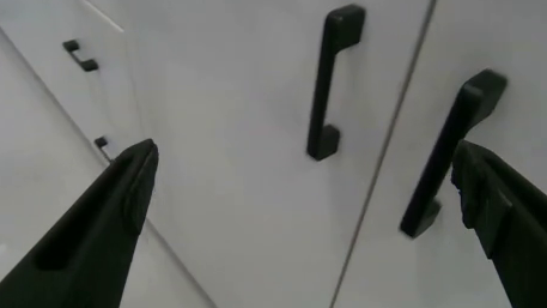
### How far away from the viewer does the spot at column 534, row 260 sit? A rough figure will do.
0.08 meters

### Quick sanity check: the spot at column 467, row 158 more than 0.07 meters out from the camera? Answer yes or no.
yes

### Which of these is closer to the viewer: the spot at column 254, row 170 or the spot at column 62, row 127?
the spot at column 254, row 170

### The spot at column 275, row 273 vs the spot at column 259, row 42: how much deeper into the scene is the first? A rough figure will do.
0.13 meters

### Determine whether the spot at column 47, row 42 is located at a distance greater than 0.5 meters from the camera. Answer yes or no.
yes

